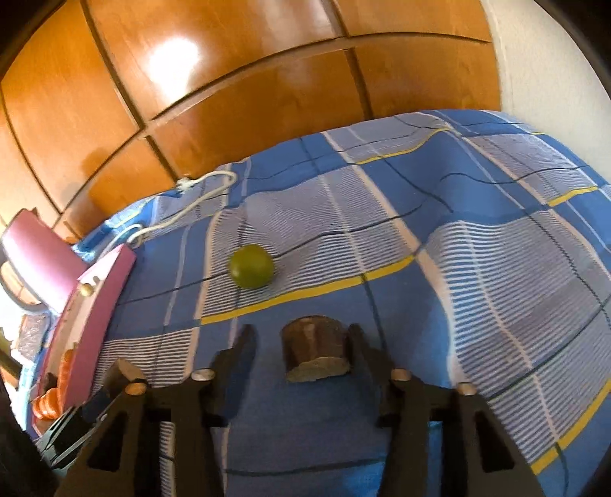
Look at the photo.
Depth ordering question: the spot at pixel 212,216 in front of the spot at pixel 248,165 relative to the camera? True or false?
true

Depth ordering question: the spot at pixel 212,318 in front of the spot at pixel 392,194 relative to the camera? True or false?
true

Depth ordering question: the spot at pixel 282,250 in front of the spot at pixel 411,275 relative to the camera? True or false?
false

camera to the spot at pixel 358,171 distance pls
0.234 metres

